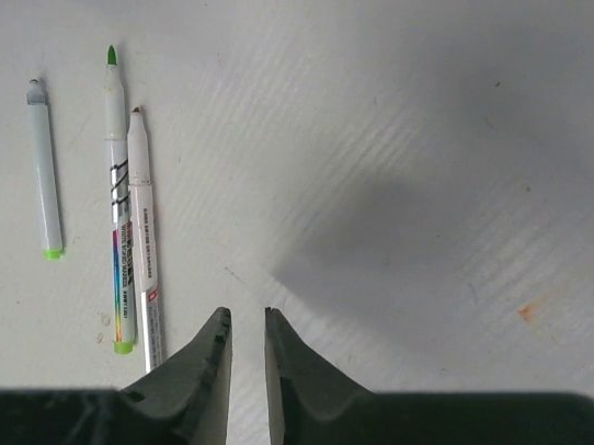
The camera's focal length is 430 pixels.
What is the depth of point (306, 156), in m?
0.156
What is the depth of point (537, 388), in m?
0.147
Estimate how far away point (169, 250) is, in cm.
19.0
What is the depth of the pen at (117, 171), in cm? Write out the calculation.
Actual size: about 13.5 cm
Endpoints: (113, 47), (125, 353)
Size in pixels = sqrt((125 - 113)^2 + (353 - 47)^2) = 306 px
Depth = focal length * actual size / size in pixels = 430 * 13.5 / 306 = 19.0 cm
